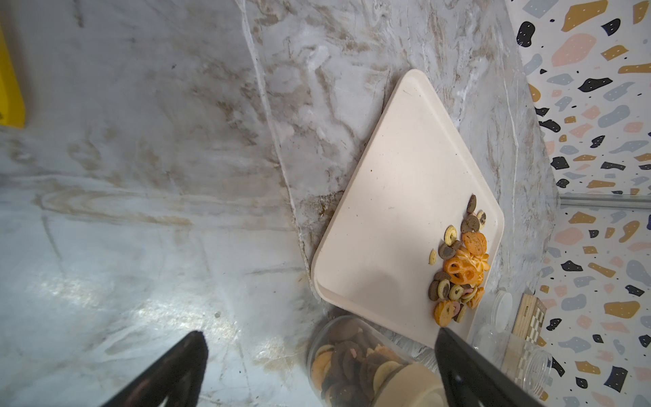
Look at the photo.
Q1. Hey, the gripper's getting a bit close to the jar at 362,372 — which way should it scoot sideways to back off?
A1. left

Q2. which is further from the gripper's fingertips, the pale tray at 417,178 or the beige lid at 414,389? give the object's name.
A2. the pale tray

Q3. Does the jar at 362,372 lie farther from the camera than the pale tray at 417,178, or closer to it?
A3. closer

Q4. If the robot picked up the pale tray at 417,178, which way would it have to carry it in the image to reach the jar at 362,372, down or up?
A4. down

